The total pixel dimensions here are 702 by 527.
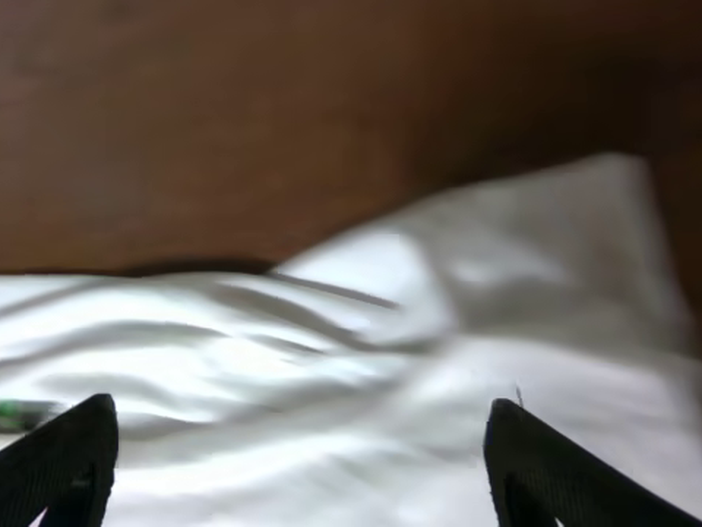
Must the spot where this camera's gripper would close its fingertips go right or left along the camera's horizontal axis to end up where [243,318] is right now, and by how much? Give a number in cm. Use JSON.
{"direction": "left", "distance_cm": 4.6}

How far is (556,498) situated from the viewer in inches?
2.91

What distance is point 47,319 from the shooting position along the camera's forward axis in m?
0.303

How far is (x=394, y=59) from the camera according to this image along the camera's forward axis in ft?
0.749

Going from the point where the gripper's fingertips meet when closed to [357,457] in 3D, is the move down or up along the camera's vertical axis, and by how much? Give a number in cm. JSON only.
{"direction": "down", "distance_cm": 5.3}

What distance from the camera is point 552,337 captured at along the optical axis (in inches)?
7.51

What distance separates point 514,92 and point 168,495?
26.5 centimetres

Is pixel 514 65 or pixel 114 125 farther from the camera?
pixel 114 125

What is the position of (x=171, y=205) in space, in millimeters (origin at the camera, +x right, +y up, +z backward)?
(-107, 34, -274)

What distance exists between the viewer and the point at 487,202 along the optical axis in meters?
0.205

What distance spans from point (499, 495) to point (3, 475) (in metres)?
0.083

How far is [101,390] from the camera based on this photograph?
0.280 metres

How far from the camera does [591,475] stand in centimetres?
6.9

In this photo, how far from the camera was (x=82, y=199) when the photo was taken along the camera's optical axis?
306mm

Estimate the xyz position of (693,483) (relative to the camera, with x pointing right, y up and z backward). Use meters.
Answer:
(0.114, -0.073, -0.170)

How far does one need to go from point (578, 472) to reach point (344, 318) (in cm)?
15.8

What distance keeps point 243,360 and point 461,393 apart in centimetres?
10.9

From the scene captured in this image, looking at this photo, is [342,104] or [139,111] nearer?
[342,104]

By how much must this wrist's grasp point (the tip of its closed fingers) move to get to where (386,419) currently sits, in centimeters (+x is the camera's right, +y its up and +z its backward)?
(2.5, -3.4, -11.7)

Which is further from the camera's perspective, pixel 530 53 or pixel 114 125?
pixel 114 125

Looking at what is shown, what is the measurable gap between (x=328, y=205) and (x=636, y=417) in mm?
150

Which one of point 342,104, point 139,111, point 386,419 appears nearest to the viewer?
point 386,419

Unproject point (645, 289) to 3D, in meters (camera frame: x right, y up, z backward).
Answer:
(0.105, -0.009, -0.181)

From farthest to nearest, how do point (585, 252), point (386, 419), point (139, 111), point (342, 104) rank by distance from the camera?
point (139, 111) → point (342, 104) → point (386, 419) → point (585, 252)

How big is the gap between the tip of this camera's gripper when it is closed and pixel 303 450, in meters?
0.142

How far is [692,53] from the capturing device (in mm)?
184

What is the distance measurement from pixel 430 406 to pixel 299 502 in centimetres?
8.0
